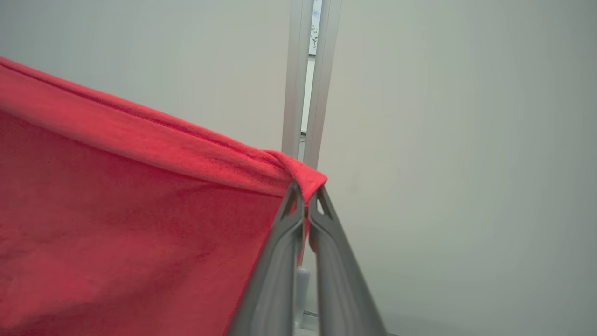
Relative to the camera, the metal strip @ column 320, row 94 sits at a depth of 17.8 in.
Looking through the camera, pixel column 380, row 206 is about 20.6 in away.
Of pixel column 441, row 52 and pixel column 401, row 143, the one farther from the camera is pixel column 401, row 143.
